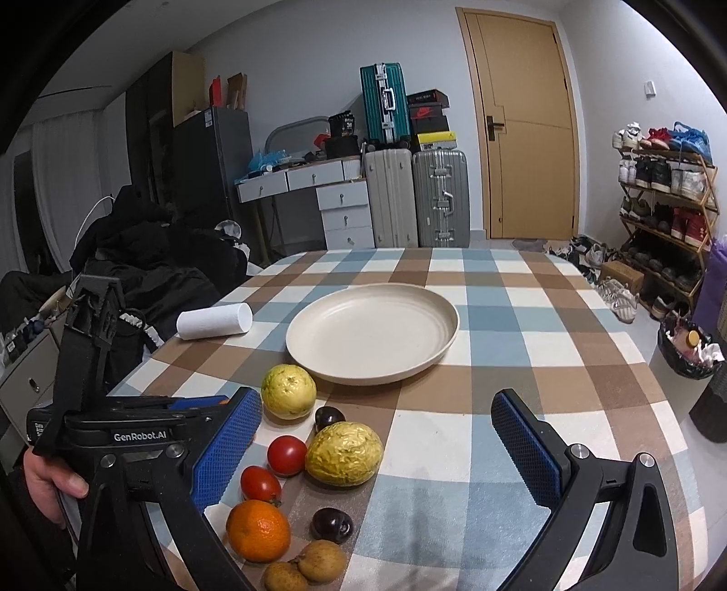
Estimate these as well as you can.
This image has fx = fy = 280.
Prompt: Of the surface at (303, 528) and the surface at (266, 222), which is a longer way from the camera?
Response: The surface at (266, 222).

Prompt: the depth at the surface at (355, 301)?
Response: ~0.43 metres.

Prompt: Verify: the surface at (200, 215) has smaller depth from the camera than the surface at (386, 375). Reply YES or NO.
Response: NO.

Prompt: Estimate how far from the lens the surface at (286, 318) is.
Response: ~0.44 metres.

Prompt: Depth of the surface at (418, 443) from the viewer?
Response: ~0.21 metres.

